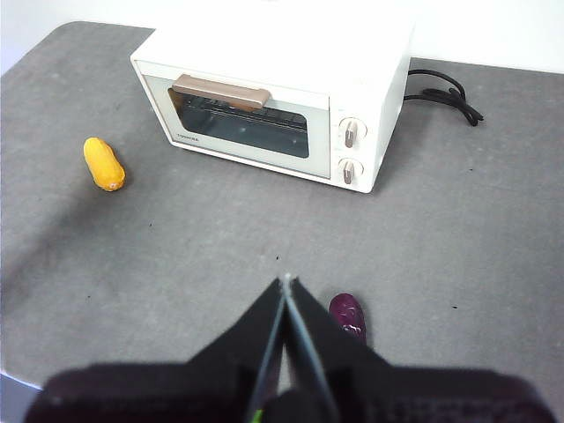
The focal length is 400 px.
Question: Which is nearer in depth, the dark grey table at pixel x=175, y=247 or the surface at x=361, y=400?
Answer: The surface at x=361, y=400

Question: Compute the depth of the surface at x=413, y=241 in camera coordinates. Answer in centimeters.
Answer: Around 58.4 centimeters

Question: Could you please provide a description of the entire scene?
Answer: A white toaster oven with a brown handle and two knobs stands at the back of a dark grey surface, with a black cable lying to its right. A yellow-orange object resembling a vegetable lies on the left, and a dark purple object lies nearer the camera. A blurred black gripper occupies the bottom of the view and partly hides something bright green.

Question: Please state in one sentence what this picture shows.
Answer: The picture shows a white toaster oven on a dark grey surface with a few small colourful objects in front of it, viewed from above a black gripper.

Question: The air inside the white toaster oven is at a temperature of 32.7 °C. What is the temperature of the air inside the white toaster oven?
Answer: The air inside the toaster oven is at 32.7 °C.

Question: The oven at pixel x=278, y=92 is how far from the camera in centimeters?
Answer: Around 51.2 centimeters

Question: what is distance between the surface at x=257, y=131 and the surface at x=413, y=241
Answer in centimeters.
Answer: Around 29.0 centimeters

